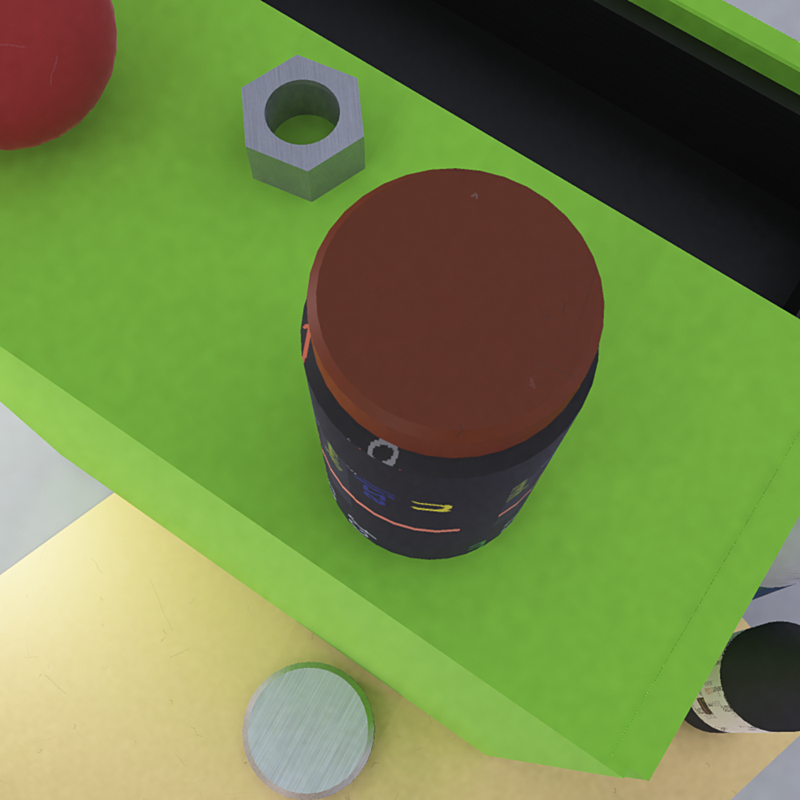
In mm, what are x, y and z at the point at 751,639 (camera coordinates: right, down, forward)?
(196, 134, 580)

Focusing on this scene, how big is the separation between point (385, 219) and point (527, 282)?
0.03m

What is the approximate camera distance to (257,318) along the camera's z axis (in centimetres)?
34.0

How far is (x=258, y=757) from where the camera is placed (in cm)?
66.1

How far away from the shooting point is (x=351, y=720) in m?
0.67

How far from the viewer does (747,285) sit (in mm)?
432

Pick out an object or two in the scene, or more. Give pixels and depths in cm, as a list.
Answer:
- nut (298, 98): 35.4 cm

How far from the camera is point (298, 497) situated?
321 mm

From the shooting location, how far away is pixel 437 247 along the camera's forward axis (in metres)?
0.21

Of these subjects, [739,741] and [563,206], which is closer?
[563,206]

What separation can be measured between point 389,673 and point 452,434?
39.9 centimetres

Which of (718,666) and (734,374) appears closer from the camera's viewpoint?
(734,374)

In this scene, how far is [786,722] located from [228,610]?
36.6cm

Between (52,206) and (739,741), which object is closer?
(52,206)

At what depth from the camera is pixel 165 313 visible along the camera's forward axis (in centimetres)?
34.0

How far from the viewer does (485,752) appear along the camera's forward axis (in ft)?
2.20

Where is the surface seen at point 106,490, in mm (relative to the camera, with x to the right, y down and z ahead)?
(-212, 66, 750)

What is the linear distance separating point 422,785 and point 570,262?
560 millimetres
